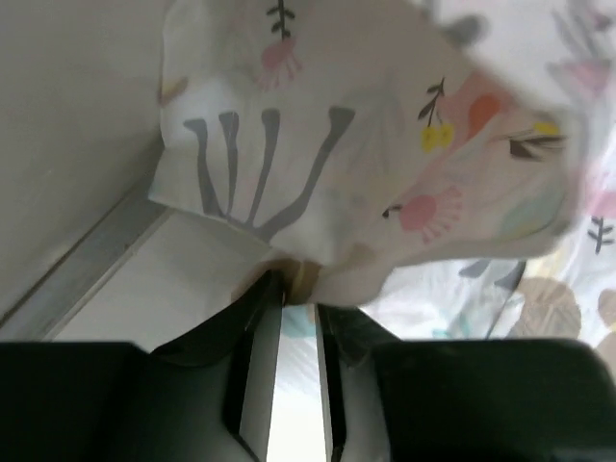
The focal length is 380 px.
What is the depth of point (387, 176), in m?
0.12
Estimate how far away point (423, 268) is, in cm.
15.1
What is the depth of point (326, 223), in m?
0.13
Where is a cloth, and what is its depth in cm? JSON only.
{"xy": [330, 129], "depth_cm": 12.3}
